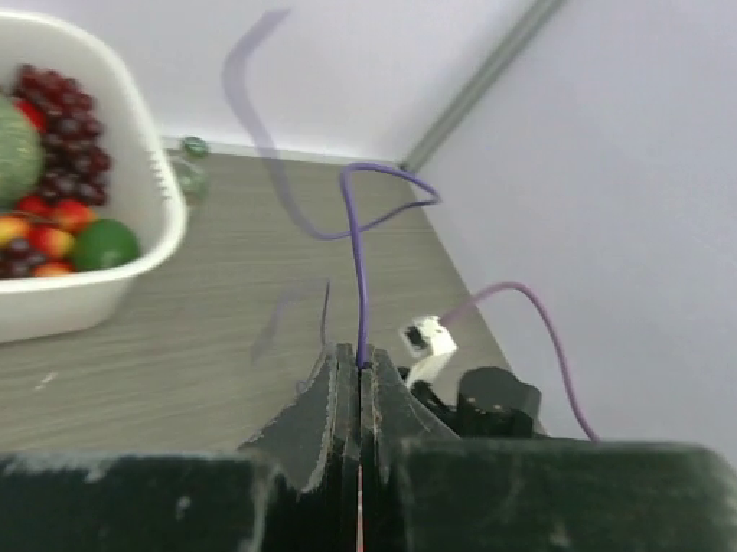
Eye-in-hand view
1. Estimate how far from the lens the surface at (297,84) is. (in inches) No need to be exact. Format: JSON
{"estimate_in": 34}
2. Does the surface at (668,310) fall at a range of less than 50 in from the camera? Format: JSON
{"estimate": true}
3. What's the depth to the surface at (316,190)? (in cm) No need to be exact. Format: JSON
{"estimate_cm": 92}
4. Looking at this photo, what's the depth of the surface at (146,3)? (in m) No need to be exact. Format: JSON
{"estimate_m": 0.65}
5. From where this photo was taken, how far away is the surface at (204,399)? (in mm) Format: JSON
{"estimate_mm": 609}
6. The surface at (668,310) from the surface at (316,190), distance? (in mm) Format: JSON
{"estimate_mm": 553}
